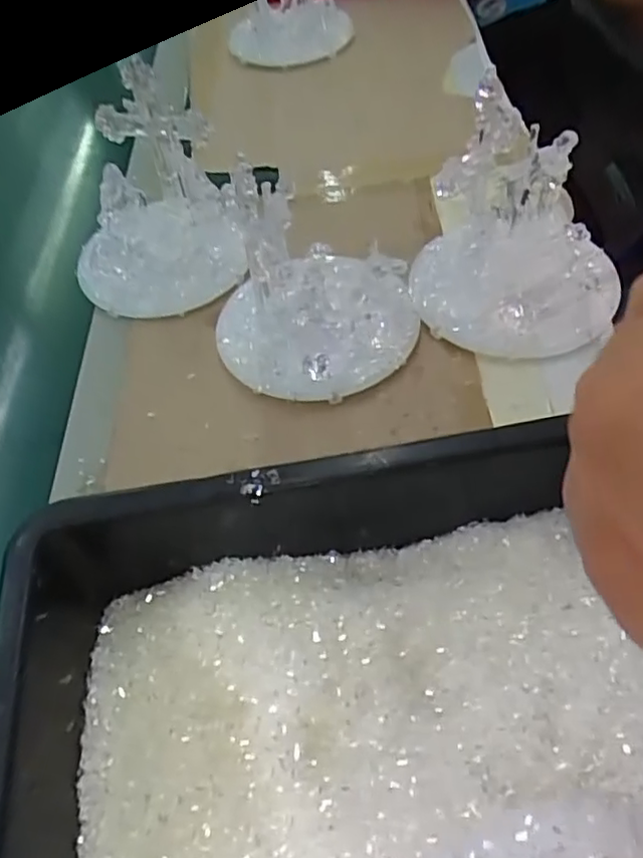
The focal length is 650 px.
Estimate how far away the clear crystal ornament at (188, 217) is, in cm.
43.9
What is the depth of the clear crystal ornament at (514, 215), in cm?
38.1
